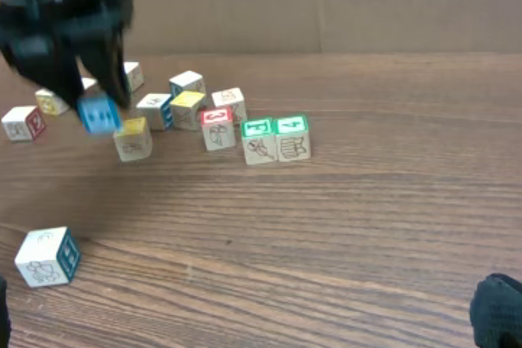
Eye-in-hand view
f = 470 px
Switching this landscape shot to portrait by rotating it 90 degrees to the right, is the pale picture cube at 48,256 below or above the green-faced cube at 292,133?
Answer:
above
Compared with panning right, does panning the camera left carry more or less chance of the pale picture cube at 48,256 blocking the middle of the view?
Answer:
more
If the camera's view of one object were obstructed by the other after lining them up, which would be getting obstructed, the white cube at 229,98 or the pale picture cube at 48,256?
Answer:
the white cube
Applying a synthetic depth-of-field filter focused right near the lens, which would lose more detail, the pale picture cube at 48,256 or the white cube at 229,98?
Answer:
the white cube
